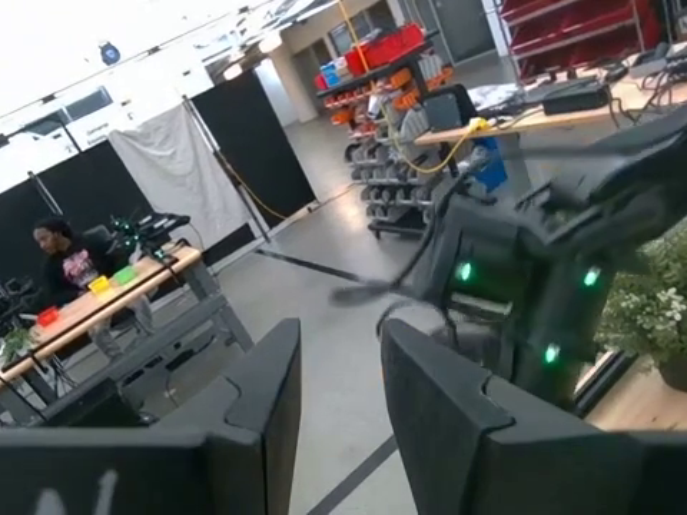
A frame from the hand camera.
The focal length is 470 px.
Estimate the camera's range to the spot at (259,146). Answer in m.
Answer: It's about 5.171 m away.
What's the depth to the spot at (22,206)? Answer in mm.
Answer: Approximately 3830 mm.
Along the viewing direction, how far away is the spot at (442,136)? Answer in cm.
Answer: It's roughly 266.7 cm from the lens.
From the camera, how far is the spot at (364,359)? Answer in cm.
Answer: 251.1 cm from the camera.
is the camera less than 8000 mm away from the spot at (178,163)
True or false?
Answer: True.
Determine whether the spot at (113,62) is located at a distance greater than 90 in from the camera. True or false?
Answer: True.
